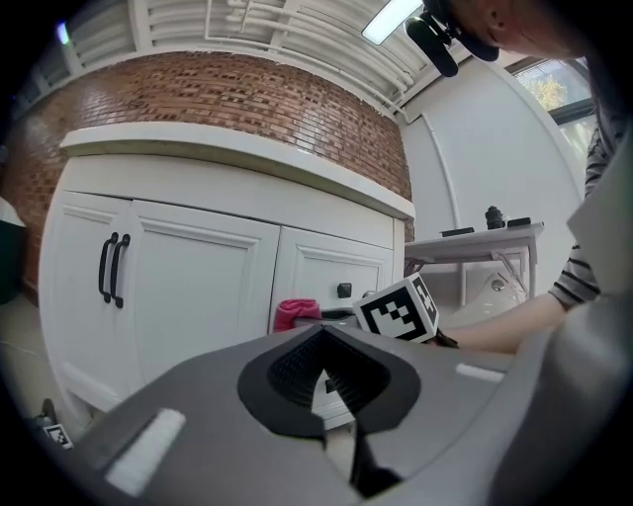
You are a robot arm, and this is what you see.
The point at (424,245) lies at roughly 0.571 m from the camera.
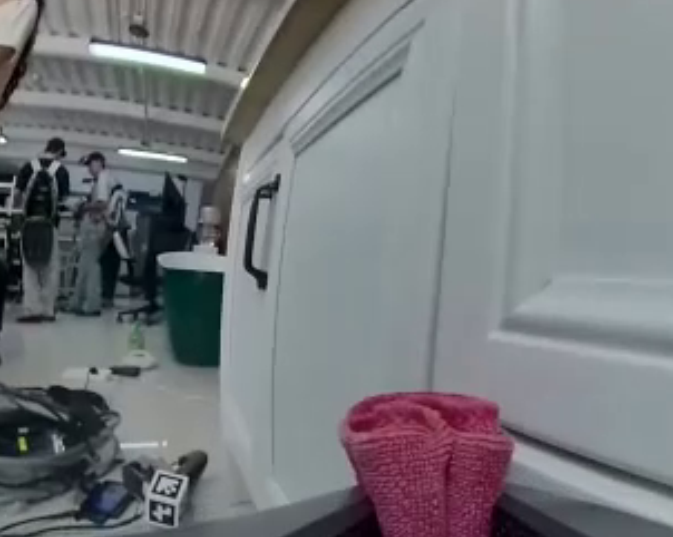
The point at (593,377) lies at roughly 0.063 m from the camera.
